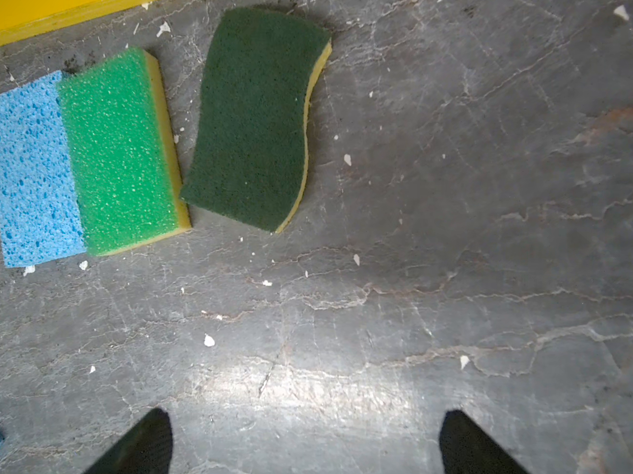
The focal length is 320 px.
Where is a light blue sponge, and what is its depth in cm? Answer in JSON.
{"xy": [30, 159], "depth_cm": 23.4}
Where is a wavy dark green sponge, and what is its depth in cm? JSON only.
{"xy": [268, 51], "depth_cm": 18.2}
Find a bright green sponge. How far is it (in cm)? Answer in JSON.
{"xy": [113, 103], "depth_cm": 21.0}
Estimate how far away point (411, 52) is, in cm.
18.7
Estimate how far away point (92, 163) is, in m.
0.214
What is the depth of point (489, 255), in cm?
17.8
